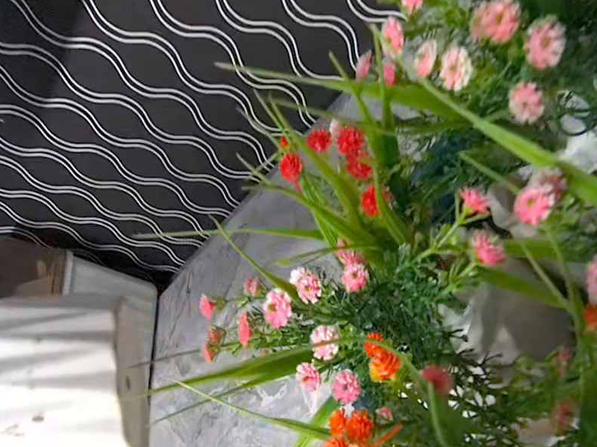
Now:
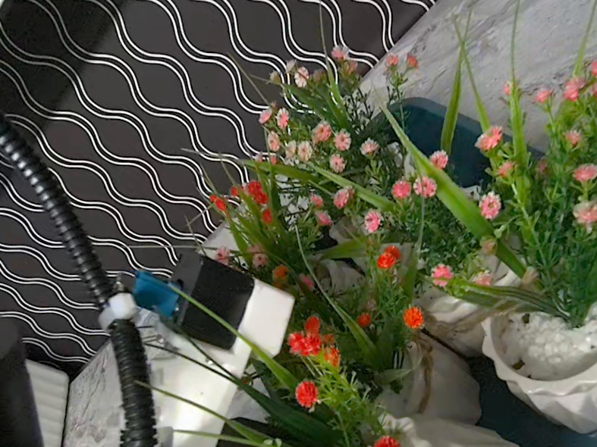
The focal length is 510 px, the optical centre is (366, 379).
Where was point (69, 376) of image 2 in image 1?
[157, 289]
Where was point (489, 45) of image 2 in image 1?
out of view
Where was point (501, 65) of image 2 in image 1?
out of view
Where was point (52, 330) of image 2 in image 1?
[136, 237]
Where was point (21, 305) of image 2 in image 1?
[100, 210]
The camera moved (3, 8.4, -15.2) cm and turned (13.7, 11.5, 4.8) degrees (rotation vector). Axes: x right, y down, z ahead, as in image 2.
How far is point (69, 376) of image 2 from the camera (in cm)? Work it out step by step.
In image 1: (157, 289)
Lens distortion: small, but non-square pixels can throw off triangulation
Estimated depth: about 86.8 cm
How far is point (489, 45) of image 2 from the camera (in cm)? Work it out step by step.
In image 1: out of view, so can't triangulate
Estimated depth: about 47.5 cm
